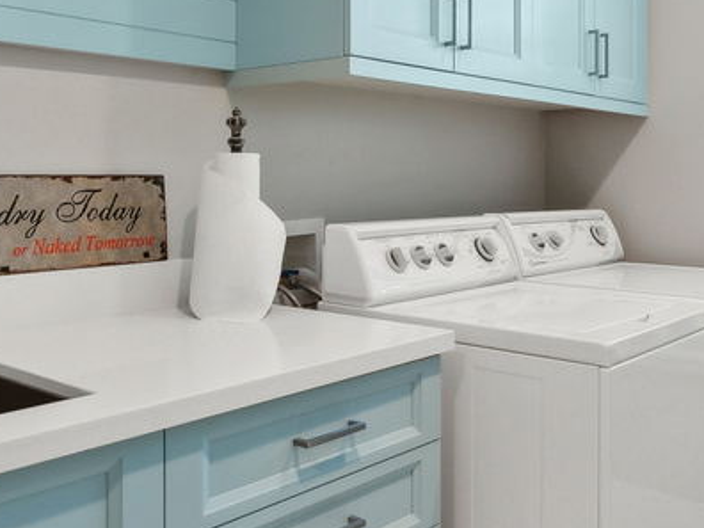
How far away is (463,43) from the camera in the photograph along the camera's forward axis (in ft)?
6.02

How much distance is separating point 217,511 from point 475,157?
1.69 metres

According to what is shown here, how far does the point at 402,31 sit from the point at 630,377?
810mm

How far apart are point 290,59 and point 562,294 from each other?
0.85 m

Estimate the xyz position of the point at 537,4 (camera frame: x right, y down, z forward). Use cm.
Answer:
(48, -66, 209)

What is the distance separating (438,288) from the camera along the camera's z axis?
191 centimetres

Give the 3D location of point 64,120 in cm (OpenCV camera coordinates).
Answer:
(-55, -28, 160)

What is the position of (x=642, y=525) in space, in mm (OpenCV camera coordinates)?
(527, 470, 1531)

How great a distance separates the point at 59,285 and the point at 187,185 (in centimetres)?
36

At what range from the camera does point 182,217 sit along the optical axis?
1813 millimetres

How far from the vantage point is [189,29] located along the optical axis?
67.9 inches

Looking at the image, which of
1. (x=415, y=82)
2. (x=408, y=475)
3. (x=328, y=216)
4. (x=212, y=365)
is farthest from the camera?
(x=328, y=216)

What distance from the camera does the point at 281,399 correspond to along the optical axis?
123cm

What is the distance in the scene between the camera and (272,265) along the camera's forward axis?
1654 millimetres

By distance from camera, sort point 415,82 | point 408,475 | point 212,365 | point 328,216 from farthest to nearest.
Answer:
point 328,216, point 415,82, point 408,475, point 212,365

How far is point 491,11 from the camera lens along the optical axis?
194 cm

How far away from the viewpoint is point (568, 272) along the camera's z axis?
2.38 meters

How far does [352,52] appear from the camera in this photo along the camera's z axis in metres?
1.58

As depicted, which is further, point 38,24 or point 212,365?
point 38,24

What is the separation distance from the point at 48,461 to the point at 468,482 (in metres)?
0.89

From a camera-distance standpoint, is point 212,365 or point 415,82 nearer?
point 212,365

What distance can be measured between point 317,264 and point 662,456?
34.5 inches

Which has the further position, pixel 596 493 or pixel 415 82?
pixel 415 82
